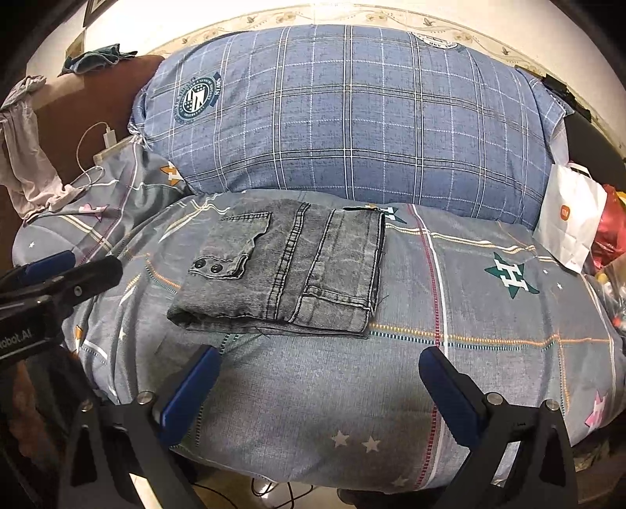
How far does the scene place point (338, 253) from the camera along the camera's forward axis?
0.916 ft

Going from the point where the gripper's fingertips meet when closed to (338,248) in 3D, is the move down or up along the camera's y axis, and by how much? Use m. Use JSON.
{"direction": "up", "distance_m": 0.065}

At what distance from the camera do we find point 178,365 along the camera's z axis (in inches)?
8.74

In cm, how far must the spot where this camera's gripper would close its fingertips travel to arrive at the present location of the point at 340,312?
10.5

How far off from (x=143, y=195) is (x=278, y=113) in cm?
37.0

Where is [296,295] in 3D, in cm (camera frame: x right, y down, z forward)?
(-1.8, 2.2, 23.9)

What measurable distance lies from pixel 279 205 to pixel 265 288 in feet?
0.49

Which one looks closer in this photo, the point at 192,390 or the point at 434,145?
the point at 192,390

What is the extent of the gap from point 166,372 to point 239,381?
9.0cm

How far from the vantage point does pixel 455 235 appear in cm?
40.7

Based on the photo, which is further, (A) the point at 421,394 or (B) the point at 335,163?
(B) the point at 335,163

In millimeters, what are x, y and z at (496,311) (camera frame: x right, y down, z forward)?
(250, 54, 261)

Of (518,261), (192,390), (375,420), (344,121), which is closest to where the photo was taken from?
(192,390)

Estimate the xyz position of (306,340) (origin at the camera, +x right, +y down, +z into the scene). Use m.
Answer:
(-0.009, 0.071, 0.247)

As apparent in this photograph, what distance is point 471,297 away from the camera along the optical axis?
0.930ft

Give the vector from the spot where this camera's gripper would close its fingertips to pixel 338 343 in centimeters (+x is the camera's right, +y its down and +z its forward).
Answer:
(2.3, 3.8, 11.5)

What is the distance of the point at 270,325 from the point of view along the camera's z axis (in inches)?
9.59

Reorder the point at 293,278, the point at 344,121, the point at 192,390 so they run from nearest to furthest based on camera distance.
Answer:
the point at 192,390
the point at 293,278
the point at 344,121

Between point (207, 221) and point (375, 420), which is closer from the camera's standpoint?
point (375, 420)

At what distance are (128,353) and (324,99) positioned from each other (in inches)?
22.46

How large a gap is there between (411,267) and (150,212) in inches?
22.05

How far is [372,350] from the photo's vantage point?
0.24m

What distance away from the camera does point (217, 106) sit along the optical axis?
45.7 cm

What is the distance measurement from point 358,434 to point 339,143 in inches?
19.82

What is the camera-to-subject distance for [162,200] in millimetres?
496

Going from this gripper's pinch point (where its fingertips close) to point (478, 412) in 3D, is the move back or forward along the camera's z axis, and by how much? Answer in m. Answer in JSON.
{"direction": "back", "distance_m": 0.071}

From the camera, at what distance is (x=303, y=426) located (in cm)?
18.5
